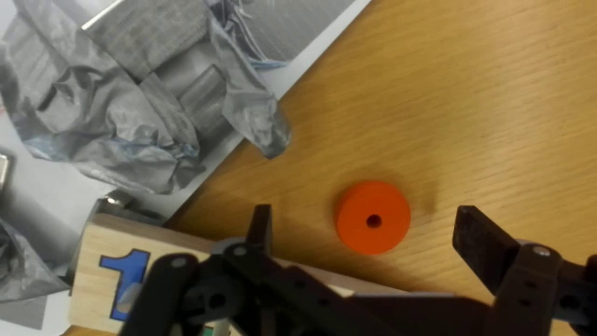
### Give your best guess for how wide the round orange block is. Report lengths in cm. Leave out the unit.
3.6

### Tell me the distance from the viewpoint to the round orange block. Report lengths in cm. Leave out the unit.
16.2

